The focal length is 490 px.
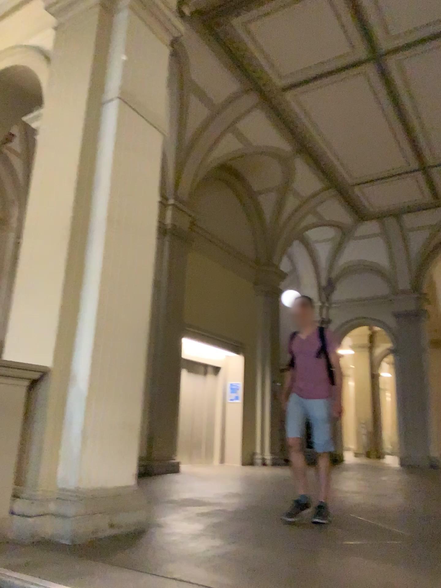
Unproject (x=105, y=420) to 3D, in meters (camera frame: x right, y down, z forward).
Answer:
(-0.78, 0.87, 3.32)

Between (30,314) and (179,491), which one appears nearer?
(30,314)

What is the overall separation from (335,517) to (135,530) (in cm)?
172

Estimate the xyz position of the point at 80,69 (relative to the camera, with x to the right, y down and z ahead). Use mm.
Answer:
(-1130, -1791, 3936)

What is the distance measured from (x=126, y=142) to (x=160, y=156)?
481 mm

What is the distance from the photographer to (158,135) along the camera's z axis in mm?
4219

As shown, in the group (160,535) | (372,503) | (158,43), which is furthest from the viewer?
(372,503)

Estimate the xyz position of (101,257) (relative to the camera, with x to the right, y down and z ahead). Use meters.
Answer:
(-0.86, -0.25, 3.52)

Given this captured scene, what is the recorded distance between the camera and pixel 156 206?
160 inches

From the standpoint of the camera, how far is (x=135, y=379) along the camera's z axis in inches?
138

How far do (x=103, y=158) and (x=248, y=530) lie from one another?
2.85 metres

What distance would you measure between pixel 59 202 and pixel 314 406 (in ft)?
8.56

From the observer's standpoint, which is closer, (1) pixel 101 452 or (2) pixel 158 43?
(1) pixel 101 452

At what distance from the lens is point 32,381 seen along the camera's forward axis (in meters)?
3.16

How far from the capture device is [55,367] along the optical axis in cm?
323

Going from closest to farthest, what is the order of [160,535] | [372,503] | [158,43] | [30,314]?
[160,535]
[30,314]
[158,43]
[372,503]

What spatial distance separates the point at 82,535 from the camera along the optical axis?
290 cm

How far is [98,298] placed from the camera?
3.46 m

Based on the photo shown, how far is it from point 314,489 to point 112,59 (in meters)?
3.87

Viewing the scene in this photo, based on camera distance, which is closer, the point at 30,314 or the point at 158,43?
the point at 30,314

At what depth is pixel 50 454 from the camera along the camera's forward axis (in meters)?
3.07

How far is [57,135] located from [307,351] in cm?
273

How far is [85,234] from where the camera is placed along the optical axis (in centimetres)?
356
